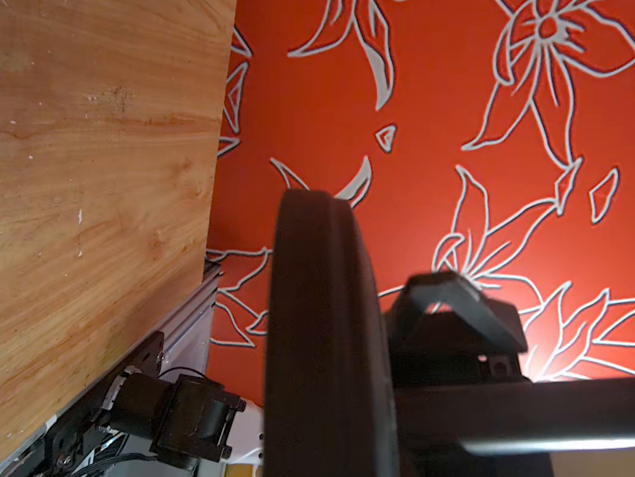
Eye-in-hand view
what depth is the point at (67, 175) at
(Unit: centimeters) Just the number.
34.3
Depth reading at the point at (421, 74) in centimeters? Just the number.
63.7
Tell me how far into the scene the point at (576, 396) sits, measured from the camera. (Unit: centimeters) Just the number.
10.8
Depth order question: does the point at (37, 0) come after the point at (402, 194) going away from the camera?
no
Range to the point at (388, 209) in centimeters? Just the number.
69.6
The point at (211, 456) is how far from the camera in centimeters? Just the number.
46.2
